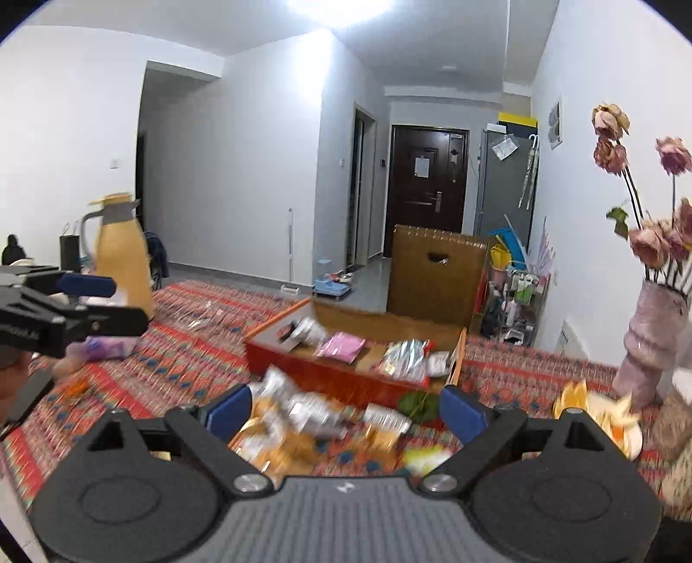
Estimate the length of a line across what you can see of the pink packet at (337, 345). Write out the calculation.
Physical size ≈ 7.0 cm
Edges: (322, 343), (360, 350)
Size in pixels = √((360 − 322)² + (350 − 343)²) = 39 px
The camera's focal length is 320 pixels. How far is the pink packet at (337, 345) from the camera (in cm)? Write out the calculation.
Depth = focal length × physical size ÷ size in pixels = 320 × 7.0 ÷ 39 = 57.4 cm
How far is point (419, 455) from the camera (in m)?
0.344
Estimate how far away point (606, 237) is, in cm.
89.3
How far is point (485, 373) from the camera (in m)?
0.544
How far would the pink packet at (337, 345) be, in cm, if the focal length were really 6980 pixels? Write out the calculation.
Depth = focal length × physical size ÷ size in pixels = 6980 × 7.0 ÷ 39 = 1252.8 cm
